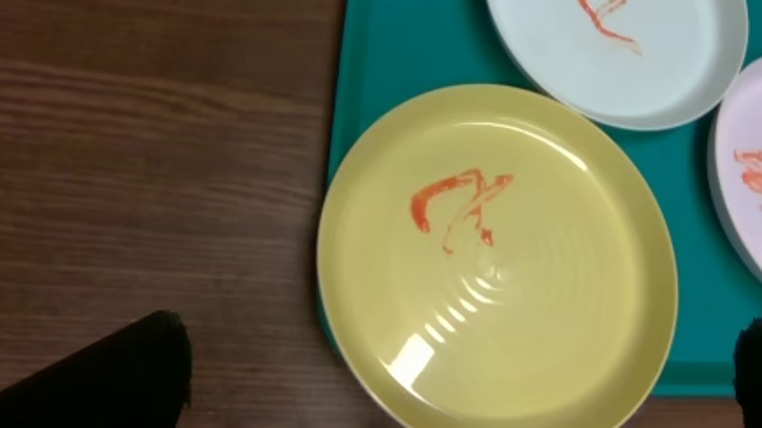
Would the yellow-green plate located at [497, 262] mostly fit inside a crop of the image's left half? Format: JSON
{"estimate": "no"}
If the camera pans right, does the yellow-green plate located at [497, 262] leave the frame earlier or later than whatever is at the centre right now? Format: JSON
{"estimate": "later"}
